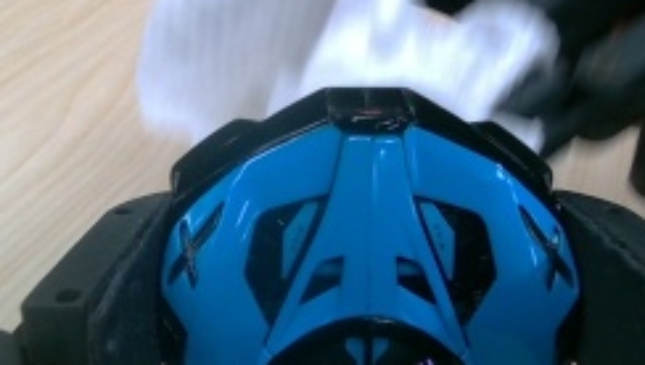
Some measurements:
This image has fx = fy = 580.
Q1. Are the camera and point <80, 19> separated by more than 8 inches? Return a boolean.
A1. true

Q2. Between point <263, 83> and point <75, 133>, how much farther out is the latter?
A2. 6.8 inches

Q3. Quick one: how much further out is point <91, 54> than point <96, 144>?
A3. 1.8 inches

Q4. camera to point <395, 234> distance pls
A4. 3.0 inches

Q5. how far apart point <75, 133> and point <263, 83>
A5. 8.1 inches

